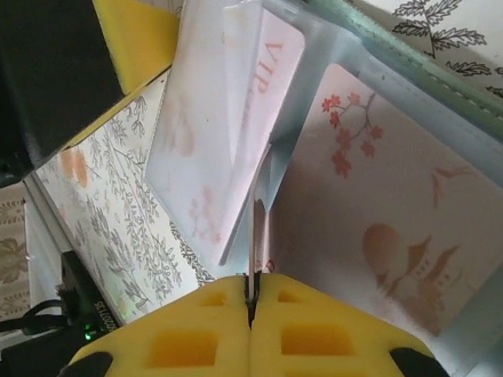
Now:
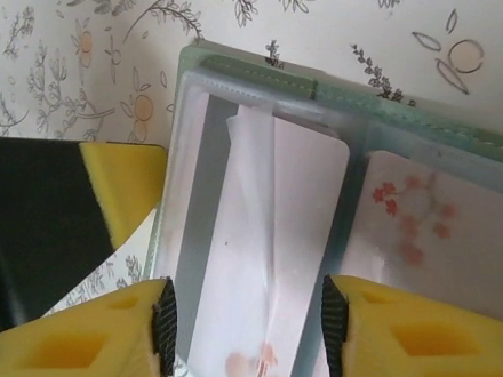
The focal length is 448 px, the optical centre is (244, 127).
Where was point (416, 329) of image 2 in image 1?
on the gripper
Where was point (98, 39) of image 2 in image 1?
out of view
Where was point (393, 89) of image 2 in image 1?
out of view
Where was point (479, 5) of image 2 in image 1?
out of view
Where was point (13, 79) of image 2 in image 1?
hidden
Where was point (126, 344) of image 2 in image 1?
on the gripper
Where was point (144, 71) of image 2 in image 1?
out of view
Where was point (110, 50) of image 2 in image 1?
out of view
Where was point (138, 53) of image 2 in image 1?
out of view
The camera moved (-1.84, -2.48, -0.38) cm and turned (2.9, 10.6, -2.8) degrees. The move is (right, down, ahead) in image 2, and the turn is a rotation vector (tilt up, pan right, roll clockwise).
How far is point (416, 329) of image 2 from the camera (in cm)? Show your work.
In image 1: it moves with the camera, so can't triangulate
Depth ≈ 7.1 cm
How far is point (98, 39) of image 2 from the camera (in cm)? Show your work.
In image 1: out of view, so can't triangulate
Depth ≈ 20.8 cm
